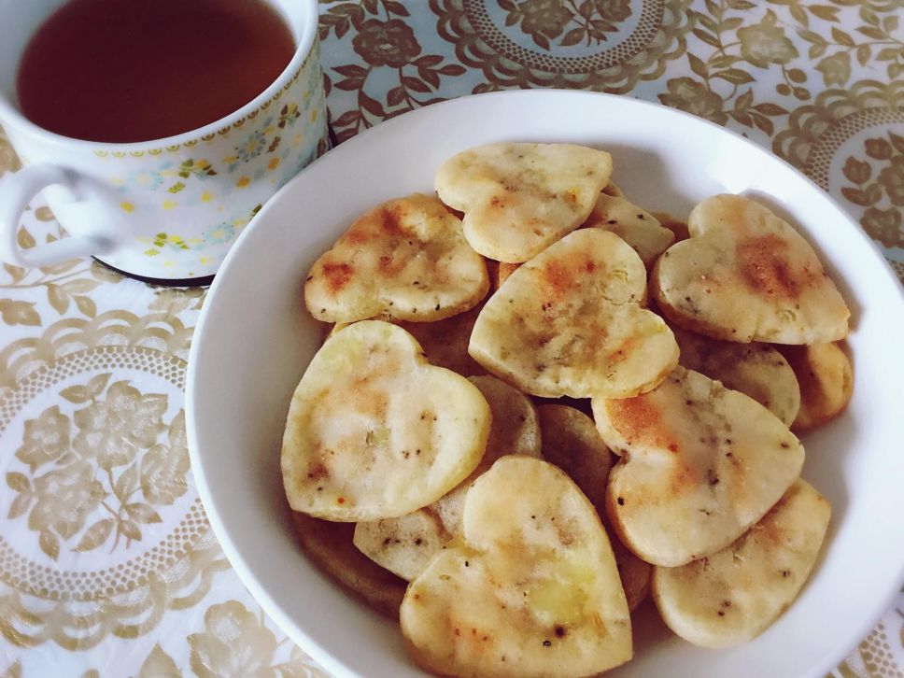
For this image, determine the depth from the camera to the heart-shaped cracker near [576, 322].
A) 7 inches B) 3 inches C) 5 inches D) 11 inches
D
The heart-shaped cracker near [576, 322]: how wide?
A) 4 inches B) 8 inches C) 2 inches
C
